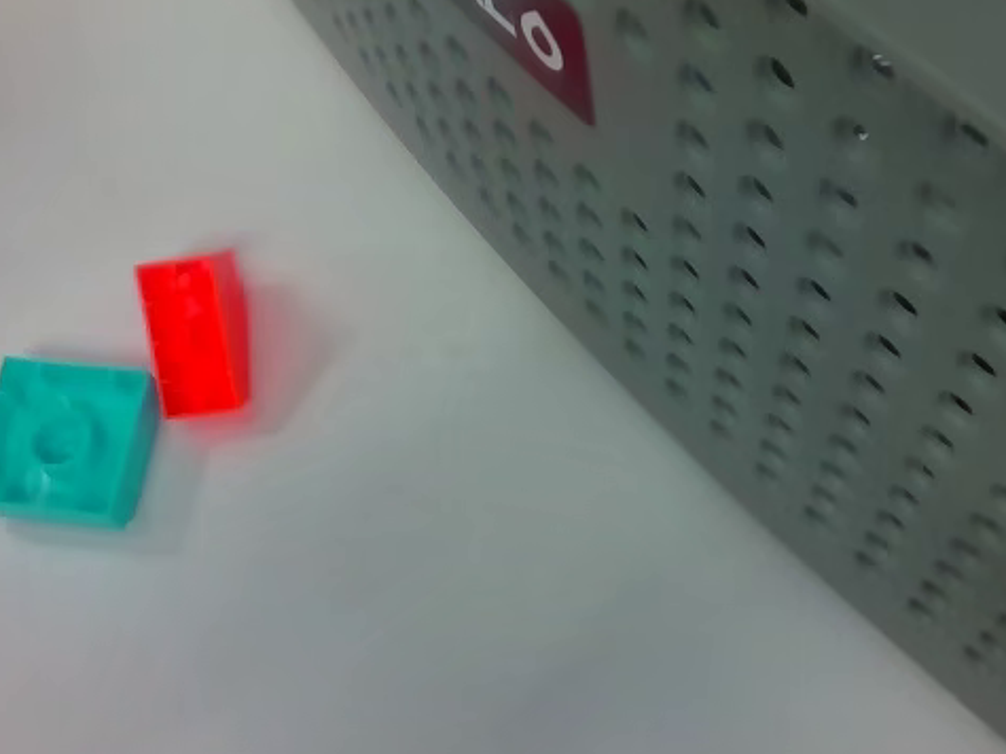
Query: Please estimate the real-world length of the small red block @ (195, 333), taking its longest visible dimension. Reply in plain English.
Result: Lengthwise, the small red block @ (195, 333) comes in at around 1.2 in.
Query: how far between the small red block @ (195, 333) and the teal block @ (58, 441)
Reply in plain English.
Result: Between the small red block @ (195, 333) and the teal block @ (58, 441), the distance is 1.4 in.
